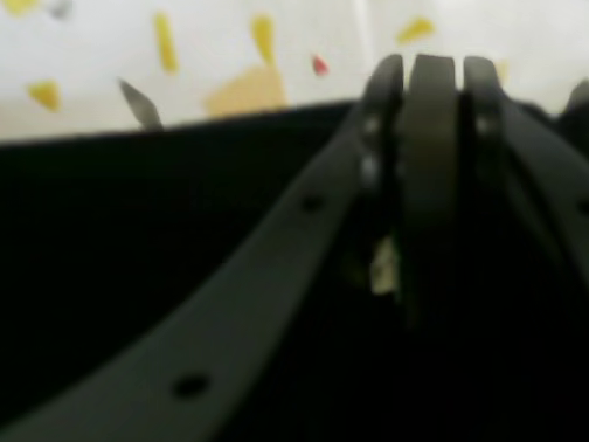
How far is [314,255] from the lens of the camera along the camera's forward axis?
0.257ft

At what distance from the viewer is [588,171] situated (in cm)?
8.5

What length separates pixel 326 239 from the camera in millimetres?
81

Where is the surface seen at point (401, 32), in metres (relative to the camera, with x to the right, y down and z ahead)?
(0.023, -0.041, 0.136)

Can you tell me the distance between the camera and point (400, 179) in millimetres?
95

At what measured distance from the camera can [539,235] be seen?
79 millimetres

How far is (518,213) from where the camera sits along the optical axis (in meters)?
0.083

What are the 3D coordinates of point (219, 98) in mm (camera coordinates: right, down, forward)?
(-16, -28, 150)

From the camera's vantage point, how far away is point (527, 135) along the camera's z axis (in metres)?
0.094

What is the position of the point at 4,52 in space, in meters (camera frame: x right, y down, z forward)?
(-0.064, -0.039, 0.162)

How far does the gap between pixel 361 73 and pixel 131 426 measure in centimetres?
9.9

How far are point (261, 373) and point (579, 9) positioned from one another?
0.105m

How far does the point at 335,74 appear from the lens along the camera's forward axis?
0.466 feet

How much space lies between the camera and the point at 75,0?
6.07 inches

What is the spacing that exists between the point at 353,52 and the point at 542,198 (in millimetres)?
71

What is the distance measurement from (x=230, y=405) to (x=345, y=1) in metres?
0.101
